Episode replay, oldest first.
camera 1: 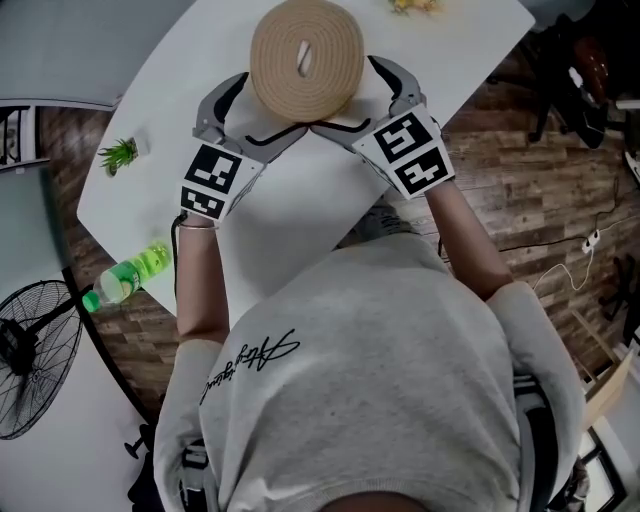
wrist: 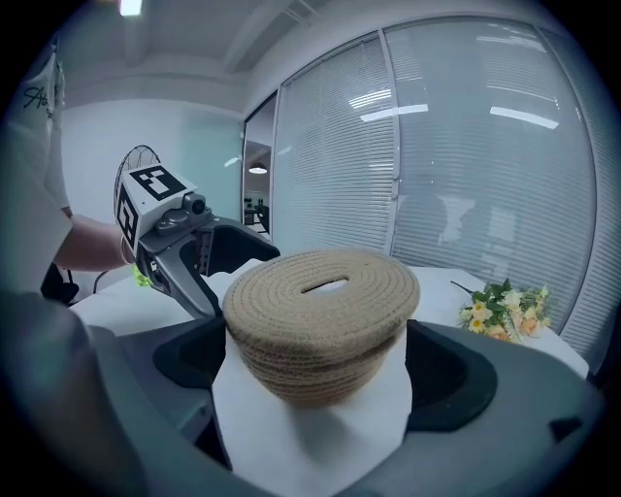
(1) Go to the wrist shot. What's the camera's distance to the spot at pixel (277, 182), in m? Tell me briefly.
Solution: Roughly 1.283 m.
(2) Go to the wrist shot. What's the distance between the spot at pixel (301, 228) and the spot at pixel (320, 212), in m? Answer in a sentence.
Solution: I get 0.238 m.
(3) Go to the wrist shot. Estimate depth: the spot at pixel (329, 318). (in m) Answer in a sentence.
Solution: The spot at pixel (329, 318) sits about 0.094 m away.
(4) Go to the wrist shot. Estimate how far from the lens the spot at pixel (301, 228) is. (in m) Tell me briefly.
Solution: Close to 1.161 m.
